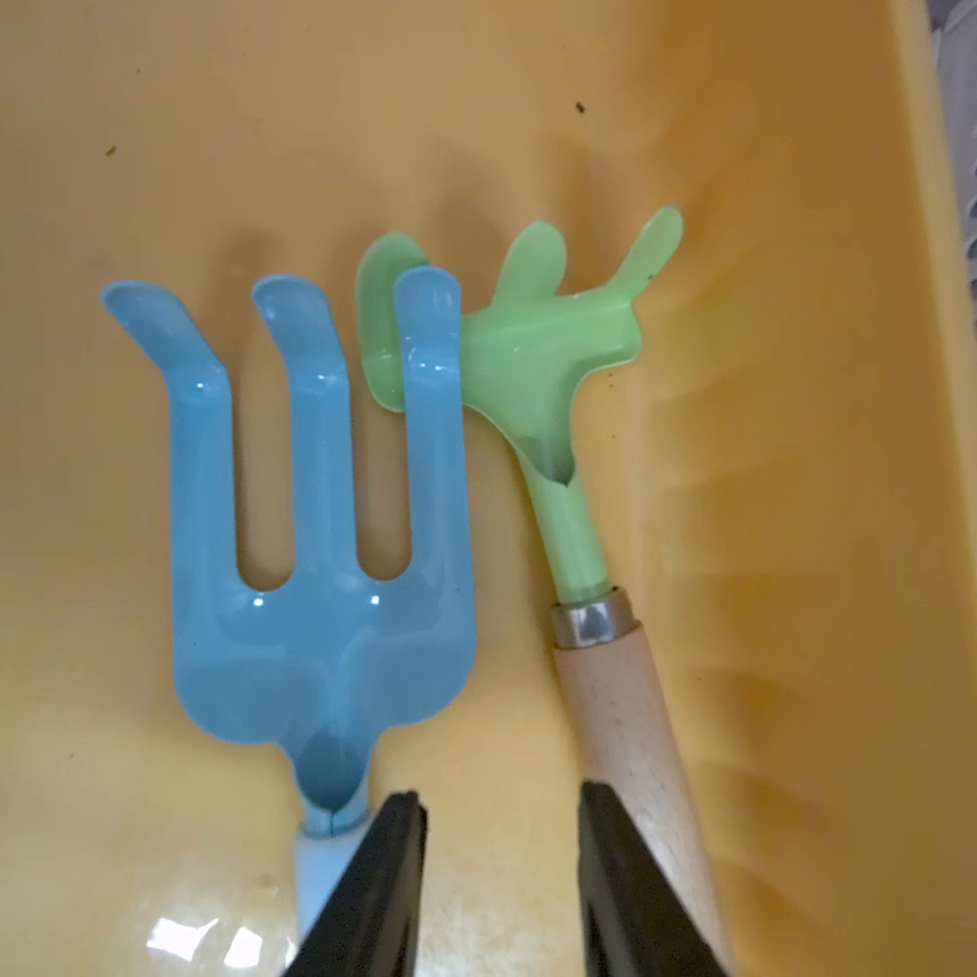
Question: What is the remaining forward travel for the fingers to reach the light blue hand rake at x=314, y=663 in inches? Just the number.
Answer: 1.2

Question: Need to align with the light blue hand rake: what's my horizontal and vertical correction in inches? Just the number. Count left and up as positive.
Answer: 1.6, 0.1

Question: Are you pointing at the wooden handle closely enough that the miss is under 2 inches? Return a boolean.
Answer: True

